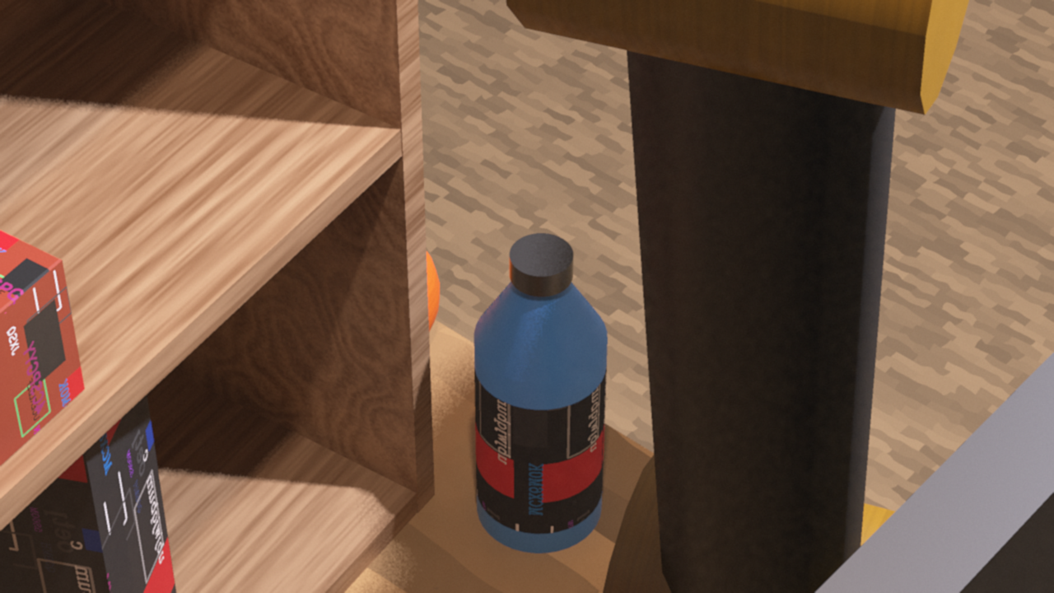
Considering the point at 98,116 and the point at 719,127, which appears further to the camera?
the point at 98,116

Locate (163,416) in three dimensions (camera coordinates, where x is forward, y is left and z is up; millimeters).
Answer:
(1275, 191, -63)

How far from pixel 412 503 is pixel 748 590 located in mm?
403

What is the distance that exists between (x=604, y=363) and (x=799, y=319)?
457 mm

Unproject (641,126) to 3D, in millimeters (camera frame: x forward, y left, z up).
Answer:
(670, -32, 47)

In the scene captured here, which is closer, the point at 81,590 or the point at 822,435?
the point at 822,435

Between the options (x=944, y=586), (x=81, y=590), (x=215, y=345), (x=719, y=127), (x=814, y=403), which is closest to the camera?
(x=944, y=586)

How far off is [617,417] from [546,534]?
0.964m

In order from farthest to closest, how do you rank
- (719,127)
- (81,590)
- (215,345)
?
(215,345) → (81,590) → (719,127)

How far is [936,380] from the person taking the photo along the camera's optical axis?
221.5 centimetres

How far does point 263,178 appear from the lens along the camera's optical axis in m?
1.048

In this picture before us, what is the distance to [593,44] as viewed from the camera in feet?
8.451

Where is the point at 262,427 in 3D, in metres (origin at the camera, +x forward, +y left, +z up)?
(1.270, 0.138, -0.069)

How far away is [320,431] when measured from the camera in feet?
4.110

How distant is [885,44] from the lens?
570 mm

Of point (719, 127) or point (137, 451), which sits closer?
point (719, 127)

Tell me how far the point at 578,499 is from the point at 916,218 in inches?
48.53

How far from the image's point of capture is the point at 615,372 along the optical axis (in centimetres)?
222.0

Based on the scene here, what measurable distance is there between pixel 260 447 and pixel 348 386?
74 mm

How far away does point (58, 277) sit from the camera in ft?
2.980

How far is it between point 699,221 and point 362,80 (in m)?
0.415

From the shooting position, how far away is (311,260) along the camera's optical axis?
1.168 metres

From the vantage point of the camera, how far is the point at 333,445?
4.116 ft
